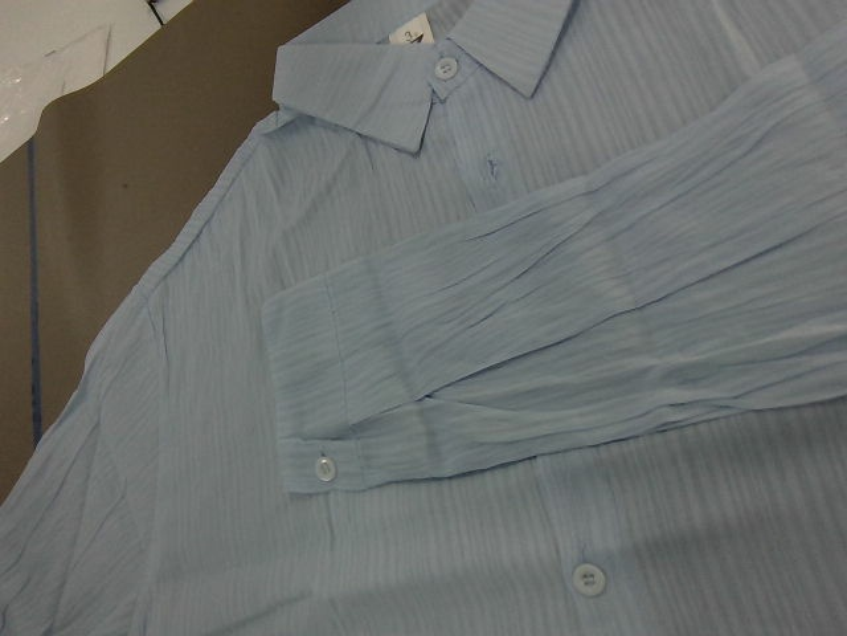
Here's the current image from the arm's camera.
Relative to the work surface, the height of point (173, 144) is 0.00 meters.
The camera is 0.26 meters above the work surface.
